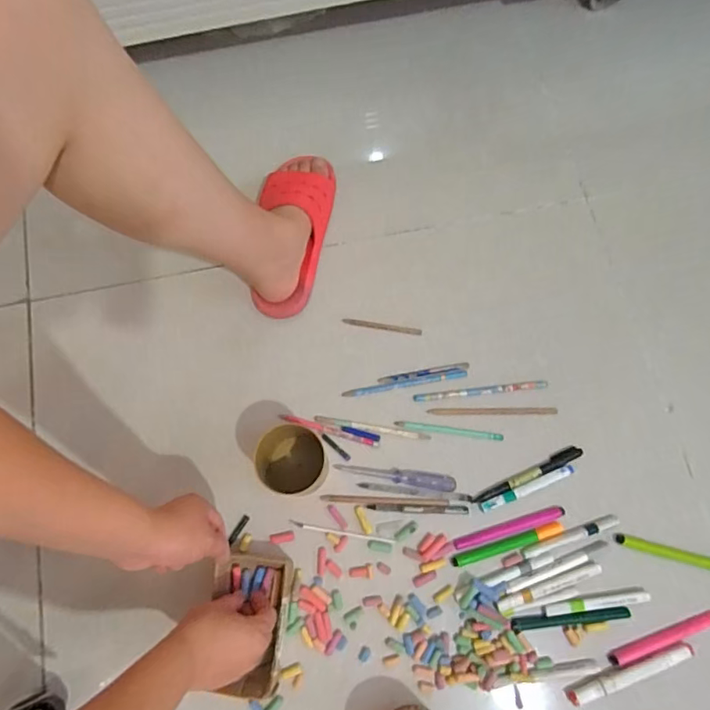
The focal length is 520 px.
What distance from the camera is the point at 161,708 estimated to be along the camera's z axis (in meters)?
0.406

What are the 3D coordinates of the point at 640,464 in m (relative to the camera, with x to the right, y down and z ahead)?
(0.362, 0.138, 0.659)

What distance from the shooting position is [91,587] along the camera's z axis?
62.1 cm

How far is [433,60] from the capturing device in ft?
2.792

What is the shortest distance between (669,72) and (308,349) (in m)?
0.853

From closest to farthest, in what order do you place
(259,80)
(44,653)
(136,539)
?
(136,539) < (44,653) < (259,80)

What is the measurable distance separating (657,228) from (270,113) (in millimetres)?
605

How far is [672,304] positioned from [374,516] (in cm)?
50.1

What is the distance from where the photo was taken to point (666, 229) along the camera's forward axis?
0.751 meters

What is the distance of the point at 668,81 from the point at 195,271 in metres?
0.912

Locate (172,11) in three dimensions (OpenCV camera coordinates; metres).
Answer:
(-0.240, -0.451, 0.682)

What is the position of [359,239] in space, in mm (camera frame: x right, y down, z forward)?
(6, -166, 750)

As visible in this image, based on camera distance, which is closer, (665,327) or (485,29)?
(665,327)

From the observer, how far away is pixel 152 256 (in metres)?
0.738

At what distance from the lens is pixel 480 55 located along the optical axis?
0.863 metres

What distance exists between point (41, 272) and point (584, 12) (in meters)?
0.971

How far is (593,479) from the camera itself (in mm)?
652

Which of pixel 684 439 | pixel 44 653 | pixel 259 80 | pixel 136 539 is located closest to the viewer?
pixel 136 539

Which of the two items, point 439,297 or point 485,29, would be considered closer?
point 439,297

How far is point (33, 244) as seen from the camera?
0.728m

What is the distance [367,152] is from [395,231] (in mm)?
151

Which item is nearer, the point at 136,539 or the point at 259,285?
the point at 136,539

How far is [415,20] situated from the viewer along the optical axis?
2.818 ft
